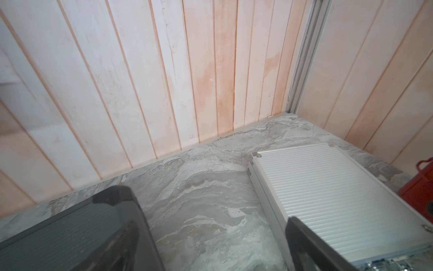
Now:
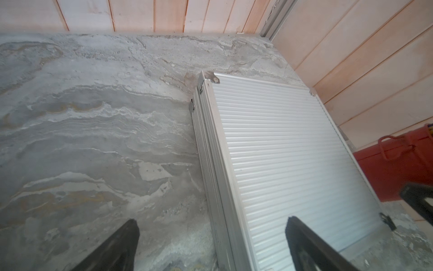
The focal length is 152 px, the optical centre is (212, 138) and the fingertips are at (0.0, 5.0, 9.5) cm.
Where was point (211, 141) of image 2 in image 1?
[266, 192]
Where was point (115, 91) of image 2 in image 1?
[208, 173]
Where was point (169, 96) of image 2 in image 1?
[234, 169]
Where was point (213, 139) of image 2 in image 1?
[267, 191]
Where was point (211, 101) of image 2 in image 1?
[260, 169]
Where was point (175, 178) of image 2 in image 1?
[249, 215]
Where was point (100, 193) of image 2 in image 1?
[213, 225]
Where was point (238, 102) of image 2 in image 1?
[275, 164]
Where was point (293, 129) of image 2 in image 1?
[322, 175]
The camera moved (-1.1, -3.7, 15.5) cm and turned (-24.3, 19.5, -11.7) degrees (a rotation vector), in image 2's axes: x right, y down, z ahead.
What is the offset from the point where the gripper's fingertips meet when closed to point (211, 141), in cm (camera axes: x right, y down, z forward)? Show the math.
In image 1: (266, 192)
Lens distortion: small, but non-square pixels can throw off triangulation
Estimated depth ≈ 15.3 cm
Right of the camera = (x − centre x) × depth ÷ focal length = (211 − 212) × 15.3 ÷ 152 = -0.1 cm
Down from the camera = (y − centre y) × depth ÷ focal length = (141 − 138) × 15.3 ÷ 152 = 0.3 cm
From the fingertips = (right, down, depth) − fingertips = (-0.1, 0.3, 15.3) − (0.0, 5.0, 9.5) = (-0.1, -4.7, 5.8) cm
Would the fingertips close on that exact spot? no
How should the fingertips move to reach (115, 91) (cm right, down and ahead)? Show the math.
In image 1: (208, 173)
Lens distortion: small
With the camera's turn undone = (208, 173) rotated by (24.3, -19.5, 11.7) degrees = (153, 100)
Disparity in x = 153 − 115 = 38 px
Pixels from centre = 153 − 212 = -59 px
Depth = (focal length × move right − pixels from centre × move ahead) ÷ disparity = (152 × (-1.1) − (-59) × 15.5) ÷ 38 = (-167.2 − (-914.5)) ÷ 38 = 747.3 ÷ 38 = 19.7 cm
Right of the camera ≈ -12.6 cm
Down from the camera ≈ -5.8 cm
From the fingertips = (right, down, depth) − fingertips = (-12.6, -5.8, 19.7) − (0.0, 5.0, 9.5) = (-12.6, -10.8, 10.2) cm
Would the fingertips close on that exact spot? no
